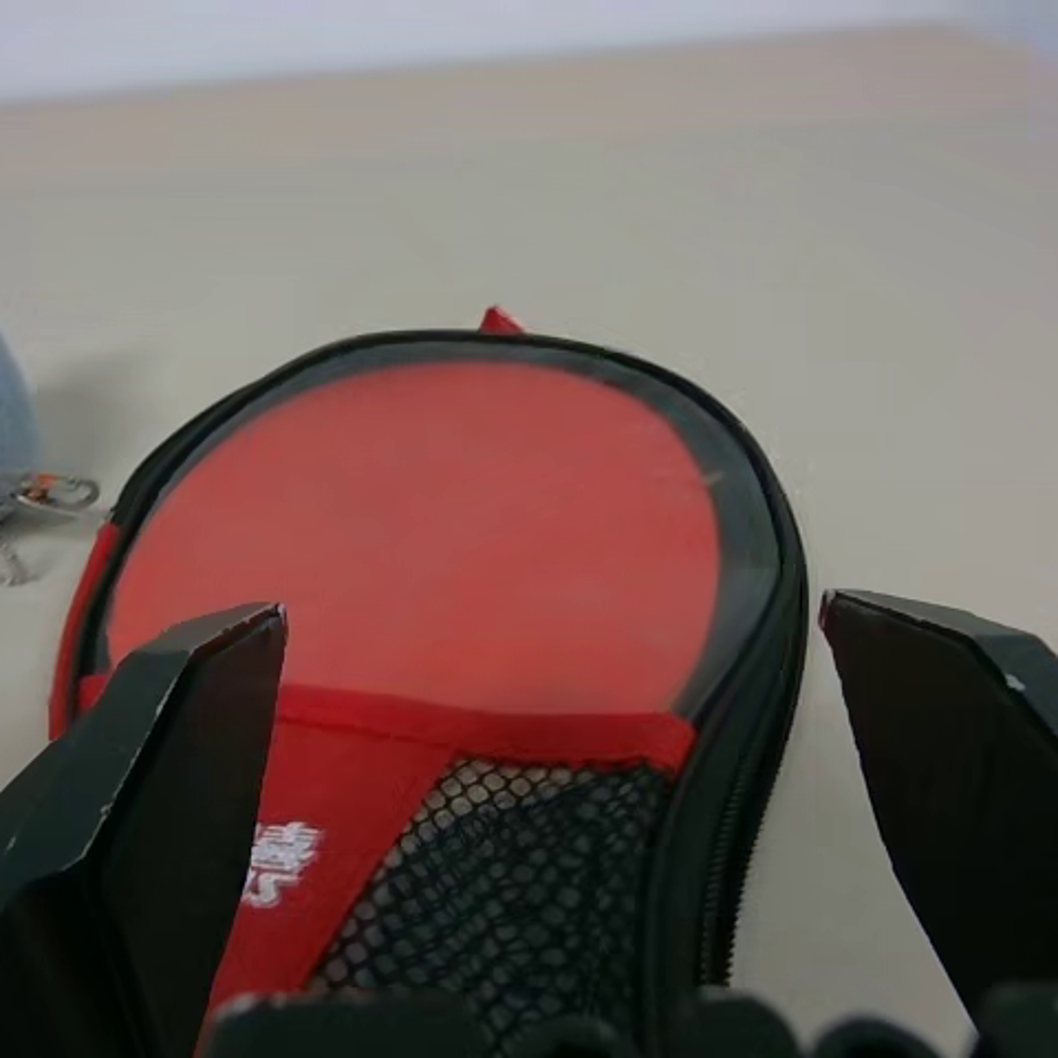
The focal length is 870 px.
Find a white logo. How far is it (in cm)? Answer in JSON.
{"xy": [283, 847], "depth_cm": 14.8}
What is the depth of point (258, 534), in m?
0.221
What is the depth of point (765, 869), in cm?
16.3
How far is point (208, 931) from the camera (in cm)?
7.7
